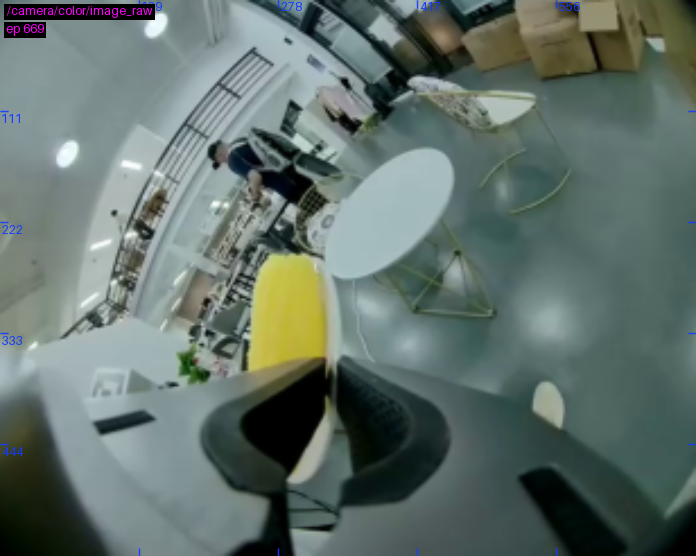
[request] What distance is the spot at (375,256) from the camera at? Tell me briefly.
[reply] That's 1.6 feet.
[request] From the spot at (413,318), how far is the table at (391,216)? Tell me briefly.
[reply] Looks like 2.3 feet.
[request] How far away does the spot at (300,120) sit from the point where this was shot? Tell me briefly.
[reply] It's 14.0 feet away.
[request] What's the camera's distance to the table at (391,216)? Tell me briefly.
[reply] I'd say 1.7 feet.
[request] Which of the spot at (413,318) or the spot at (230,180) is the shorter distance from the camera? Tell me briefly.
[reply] the spot at (413,318)
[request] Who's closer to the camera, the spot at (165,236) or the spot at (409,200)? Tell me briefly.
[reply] The spot at (409,200) is nearer the lens.
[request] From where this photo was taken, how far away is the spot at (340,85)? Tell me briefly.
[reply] I'd estimate 9.5 feet.
